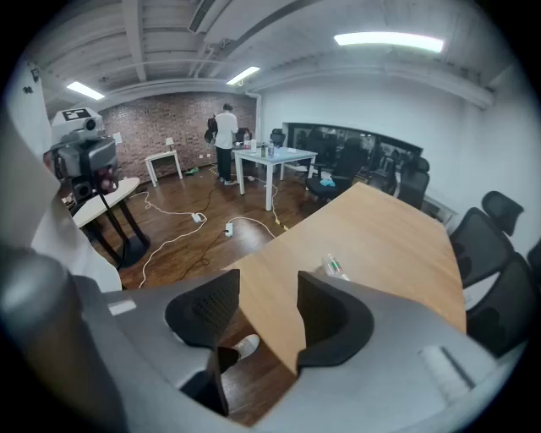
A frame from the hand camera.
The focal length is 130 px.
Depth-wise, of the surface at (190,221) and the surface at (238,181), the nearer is the surface at (190,221).
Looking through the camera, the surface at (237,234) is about 1.27 m away.
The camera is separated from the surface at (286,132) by 3.07 m.
